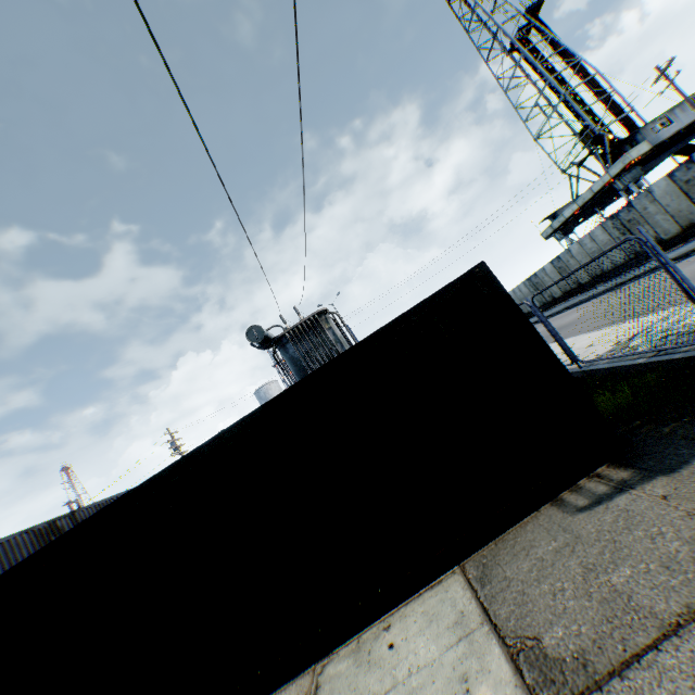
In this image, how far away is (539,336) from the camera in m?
4.64

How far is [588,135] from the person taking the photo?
33781 mm

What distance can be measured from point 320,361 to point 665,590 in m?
11.9

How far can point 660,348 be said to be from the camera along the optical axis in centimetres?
623

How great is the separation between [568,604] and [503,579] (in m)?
0.80

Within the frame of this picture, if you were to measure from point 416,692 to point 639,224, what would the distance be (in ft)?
82.6

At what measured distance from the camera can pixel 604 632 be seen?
97.8 inches

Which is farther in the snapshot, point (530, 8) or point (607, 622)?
point (530, 8)

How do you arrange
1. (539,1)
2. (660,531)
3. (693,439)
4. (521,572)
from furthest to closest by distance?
(539,1) → (693,439) → (521,572) → (660,531)

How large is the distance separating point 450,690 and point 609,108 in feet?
152

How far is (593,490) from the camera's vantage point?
158 inches

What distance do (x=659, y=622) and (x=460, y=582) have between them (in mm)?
1985

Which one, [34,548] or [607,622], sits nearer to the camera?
[607,622]

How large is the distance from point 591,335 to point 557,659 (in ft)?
37.5

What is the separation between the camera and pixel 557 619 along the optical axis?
9.18ft

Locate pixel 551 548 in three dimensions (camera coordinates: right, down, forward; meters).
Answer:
(2.09, 2.07, 3.57)

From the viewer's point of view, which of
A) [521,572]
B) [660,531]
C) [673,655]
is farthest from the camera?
[521,572]

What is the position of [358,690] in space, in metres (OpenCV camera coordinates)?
(0.11, 3.34, 3.39)

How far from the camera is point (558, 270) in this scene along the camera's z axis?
90.6ft

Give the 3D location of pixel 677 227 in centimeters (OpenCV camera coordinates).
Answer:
(1712, -623, 1805)

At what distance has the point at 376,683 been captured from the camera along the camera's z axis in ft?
10.9

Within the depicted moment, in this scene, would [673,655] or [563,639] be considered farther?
[563,639]

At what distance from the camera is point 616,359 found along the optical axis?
7.71 m
